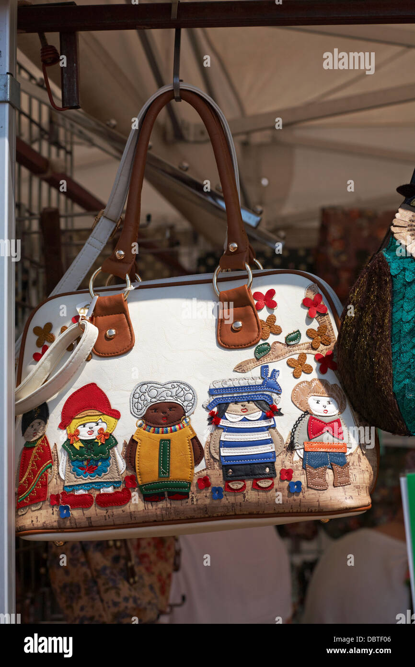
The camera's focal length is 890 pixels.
> i need the depth for the spot at (271,414)
[inches] No need to be exact. Return JSON.
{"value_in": 35}
> Find the distance between the blue striped sailor doll figure at (245,429) and the camera. [inches] No need to be exact. Return JSON.
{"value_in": 35}
> i need the depth for the red hooded doll figure at (91,450)
[inches] No need to be exact. Return JSON.
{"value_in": 35}
> If I'm looking through this camera, how far away is the white leather handbag at (182,387) (inches)? No need to be exact. Return JSON.
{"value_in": 35}
